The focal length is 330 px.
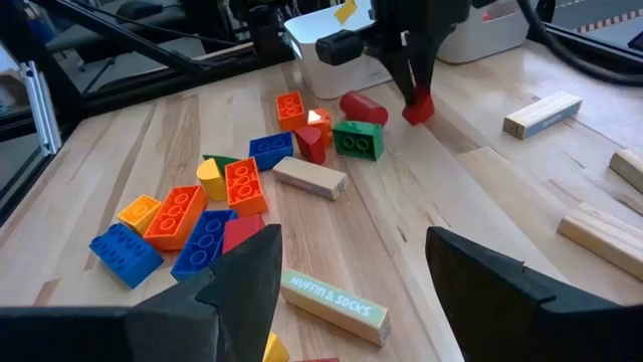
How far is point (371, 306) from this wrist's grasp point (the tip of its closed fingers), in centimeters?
10.0

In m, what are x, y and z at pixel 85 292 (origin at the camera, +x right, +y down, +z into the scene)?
(-0.204, 0.092, 0.275)

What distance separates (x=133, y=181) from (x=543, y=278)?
16.79 inches

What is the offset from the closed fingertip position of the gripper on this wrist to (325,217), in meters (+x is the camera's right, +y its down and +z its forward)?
(-0.011, 0.011, 0.178)

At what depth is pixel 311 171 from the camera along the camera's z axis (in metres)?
0.314

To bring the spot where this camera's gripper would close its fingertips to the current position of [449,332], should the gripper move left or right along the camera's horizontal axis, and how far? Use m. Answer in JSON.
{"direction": "right", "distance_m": 0.064}

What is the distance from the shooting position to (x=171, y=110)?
532 mm

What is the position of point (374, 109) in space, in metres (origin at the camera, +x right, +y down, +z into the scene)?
(0.052, -0.080, 0.354)

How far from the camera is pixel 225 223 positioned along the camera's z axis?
0.263m

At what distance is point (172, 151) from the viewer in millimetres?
428

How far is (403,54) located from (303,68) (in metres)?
0.169

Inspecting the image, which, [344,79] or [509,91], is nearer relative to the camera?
[509,91]

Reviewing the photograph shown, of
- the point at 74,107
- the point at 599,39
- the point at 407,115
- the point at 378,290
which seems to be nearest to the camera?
the point at 378,290

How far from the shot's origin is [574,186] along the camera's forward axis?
0.851ft

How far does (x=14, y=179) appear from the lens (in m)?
0.447

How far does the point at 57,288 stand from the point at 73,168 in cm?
22.8

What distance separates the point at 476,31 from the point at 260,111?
307 mm

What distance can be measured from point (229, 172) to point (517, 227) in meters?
0.260

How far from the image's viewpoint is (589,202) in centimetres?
24.6

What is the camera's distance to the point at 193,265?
25.1 centimetres

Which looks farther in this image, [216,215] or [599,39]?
[599,39]

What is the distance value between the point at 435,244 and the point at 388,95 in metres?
0.358

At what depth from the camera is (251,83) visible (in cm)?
54.8

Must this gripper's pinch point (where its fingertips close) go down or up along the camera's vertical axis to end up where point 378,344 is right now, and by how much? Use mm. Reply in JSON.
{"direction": "down", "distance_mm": 78}

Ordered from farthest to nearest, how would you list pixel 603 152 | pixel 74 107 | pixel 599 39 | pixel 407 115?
pixel 74 107, pixel 599 39, pixel 407 115, pixel 603 152

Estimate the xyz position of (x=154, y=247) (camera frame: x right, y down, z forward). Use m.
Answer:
(-0.150, 0.056, 0.283)

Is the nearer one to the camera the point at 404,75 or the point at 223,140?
the point at 404,75
